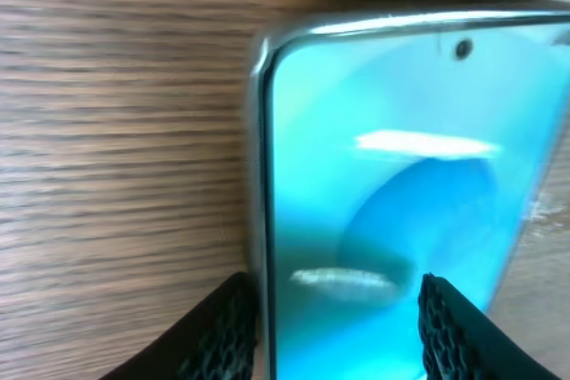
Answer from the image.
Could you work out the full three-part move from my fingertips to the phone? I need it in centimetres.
1.3 centimeters right, 4.6 centimeters up, 0.2 centimeters forward.
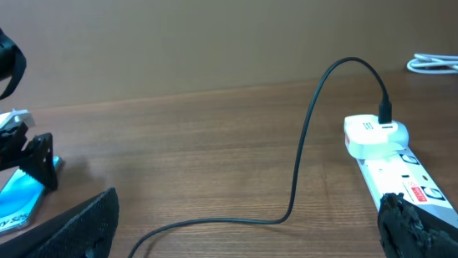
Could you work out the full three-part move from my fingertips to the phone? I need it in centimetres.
31.7 centimeters left, 20.4 centimeters down, 19.0 centimeters forward.
